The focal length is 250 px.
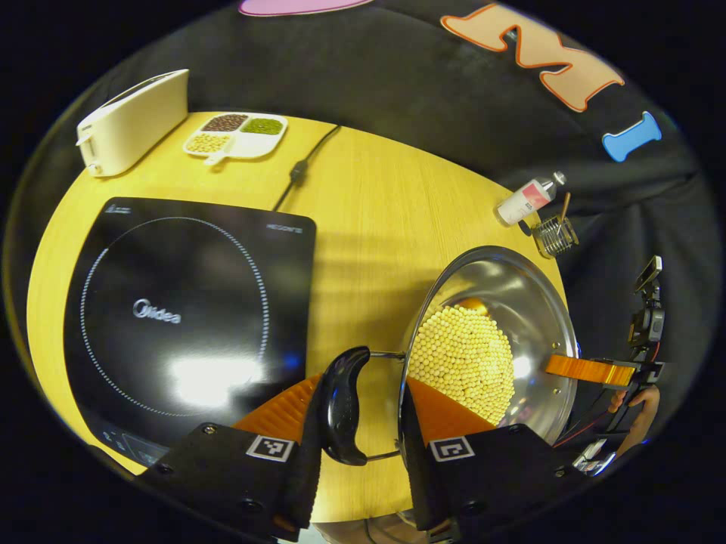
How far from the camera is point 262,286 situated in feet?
0.606

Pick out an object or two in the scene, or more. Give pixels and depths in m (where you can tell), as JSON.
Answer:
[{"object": "black induction cooktop", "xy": [181, 302], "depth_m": 0.153}, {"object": "wooden table", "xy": [378, 227], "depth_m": 0.304}, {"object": "white appliance", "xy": [132, 121]}, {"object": "cable", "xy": [302, 170]}, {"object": "steel pot", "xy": [529, 302], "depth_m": 0.210}]

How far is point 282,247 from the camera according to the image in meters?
0.205

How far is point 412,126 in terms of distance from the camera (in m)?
0.397

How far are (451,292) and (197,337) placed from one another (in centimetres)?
21.4

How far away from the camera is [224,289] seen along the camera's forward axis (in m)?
0.171

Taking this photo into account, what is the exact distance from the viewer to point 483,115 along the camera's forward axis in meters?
0.339

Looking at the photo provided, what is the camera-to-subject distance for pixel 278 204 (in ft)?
0.826

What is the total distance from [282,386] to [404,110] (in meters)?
0.510

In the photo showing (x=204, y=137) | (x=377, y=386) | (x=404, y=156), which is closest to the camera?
(x=377, y=386)

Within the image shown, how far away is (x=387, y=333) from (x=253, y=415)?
17.7cm

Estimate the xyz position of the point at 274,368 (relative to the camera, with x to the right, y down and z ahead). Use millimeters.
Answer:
(-68, 83, 163)

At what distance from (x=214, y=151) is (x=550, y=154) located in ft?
2.120

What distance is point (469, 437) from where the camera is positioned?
59 millimetres

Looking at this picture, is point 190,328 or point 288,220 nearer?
point 190,328

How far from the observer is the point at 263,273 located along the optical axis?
18.9 cm

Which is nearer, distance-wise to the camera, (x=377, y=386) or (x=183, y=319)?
(x=183, y=319)

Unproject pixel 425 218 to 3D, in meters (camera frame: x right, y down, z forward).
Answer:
(0.093, -0.091, 0.345)
